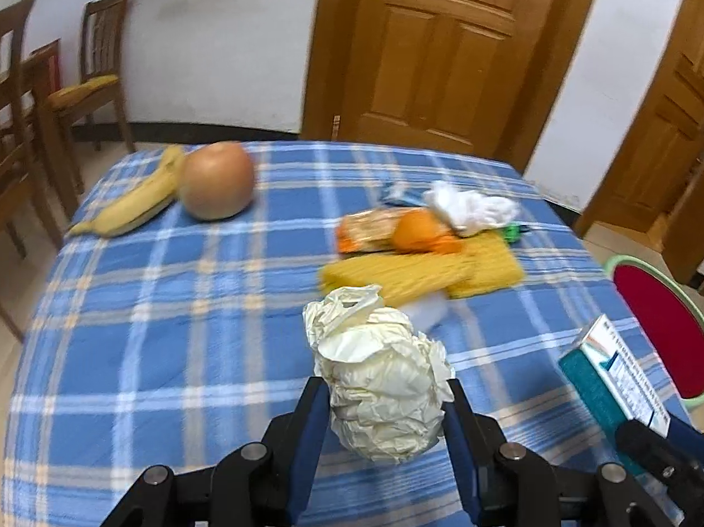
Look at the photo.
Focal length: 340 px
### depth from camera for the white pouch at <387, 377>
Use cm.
10.5 cm

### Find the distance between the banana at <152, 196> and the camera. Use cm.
23.4 cm

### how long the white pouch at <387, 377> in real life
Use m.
0.065 m

